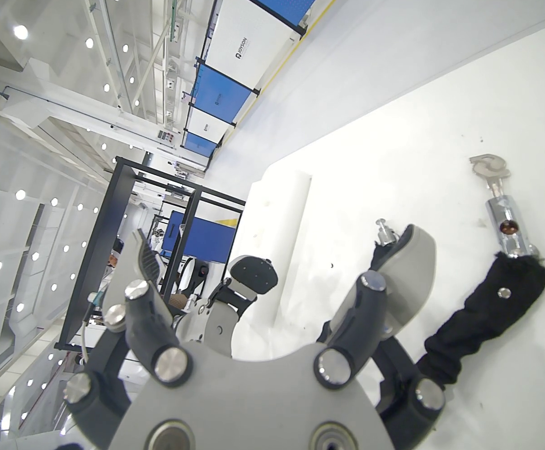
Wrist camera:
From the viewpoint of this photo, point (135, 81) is 5.0 metres away.
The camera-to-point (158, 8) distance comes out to 4.0 metres.
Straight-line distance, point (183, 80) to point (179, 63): 0.4 metres.
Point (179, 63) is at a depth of 4.6 metres.
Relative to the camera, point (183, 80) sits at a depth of 4.9 metres.
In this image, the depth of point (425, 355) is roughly 0.2 metres.
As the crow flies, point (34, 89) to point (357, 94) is 4.7 metres.
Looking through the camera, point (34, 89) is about 2.9 metres away.
